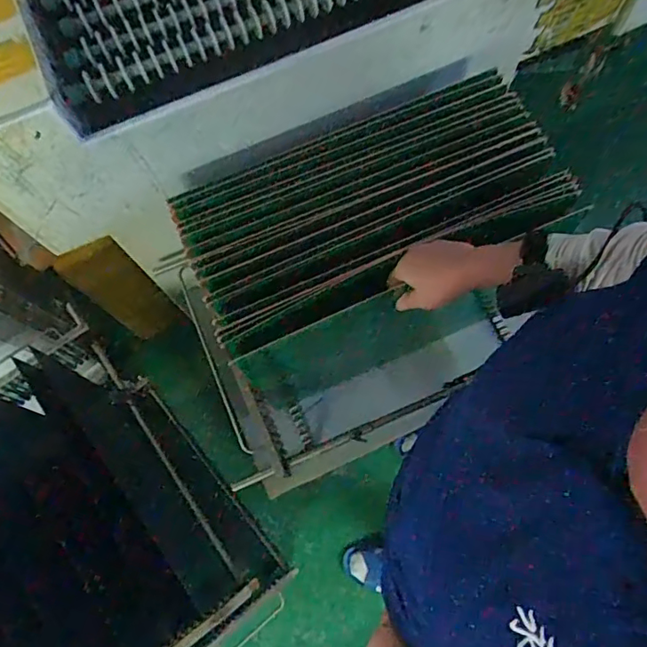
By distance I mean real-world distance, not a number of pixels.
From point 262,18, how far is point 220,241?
1.130 ft

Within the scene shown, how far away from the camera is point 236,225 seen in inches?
29.75

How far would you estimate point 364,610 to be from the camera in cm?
143.4

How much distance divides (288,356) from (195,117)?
47.6cm

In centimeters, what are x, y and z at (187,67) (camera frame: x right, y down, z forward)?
(-19.1, -36.2, 77.2)

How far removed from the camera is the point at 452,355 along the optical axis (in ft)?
3.603

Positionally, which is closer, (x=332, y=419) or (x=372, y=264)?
(x=372, y=264)

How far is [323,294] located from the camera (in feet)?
2.369

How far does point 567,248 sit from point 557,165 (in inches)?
9.20

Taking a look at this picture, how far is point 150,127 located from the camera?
2.298 ft

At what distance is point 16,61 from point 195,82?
8.99 inches

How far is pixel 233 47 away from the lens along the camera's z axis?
79.3 centimetres

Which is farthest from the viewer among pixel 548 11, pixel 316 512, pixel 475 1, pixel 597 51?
pixel 316 512

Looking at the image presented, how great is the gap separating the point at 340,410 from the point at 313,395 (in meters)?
0.067

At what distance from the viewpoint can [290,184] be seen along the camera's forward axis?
768mm

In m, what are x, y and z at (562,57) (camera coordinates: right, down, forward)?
(0.403, -0.449, 0.924)

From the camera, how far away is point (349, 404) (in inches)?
43.57

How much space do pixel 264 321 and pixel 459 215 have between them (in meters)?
0.295

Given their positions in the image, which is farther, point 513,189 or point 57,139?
point 513,189

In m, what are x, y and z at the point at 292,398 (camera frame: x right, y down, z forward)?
(-0.060, 0.147, 1.070)

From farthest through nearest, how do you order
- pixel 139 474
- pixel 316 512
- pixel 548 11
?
pixel 316 512, pixel 139 474, pixel 548 11

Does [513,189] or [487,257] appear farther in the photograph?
[513,189]

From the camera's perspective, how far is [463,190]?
29.10 inches
